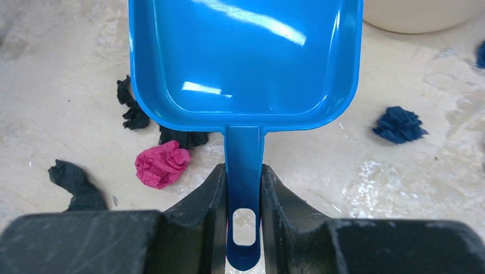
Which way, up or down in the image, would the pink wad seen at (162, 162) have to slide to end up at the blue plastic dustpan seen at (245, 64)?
up
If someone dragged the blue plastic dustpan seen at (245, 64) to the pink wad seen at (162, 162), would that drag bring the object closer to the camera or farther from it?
farther
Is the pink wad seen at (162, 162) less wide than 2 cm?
no
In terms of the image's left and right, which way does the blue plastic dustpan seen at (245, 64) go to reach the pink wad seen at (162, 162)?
left
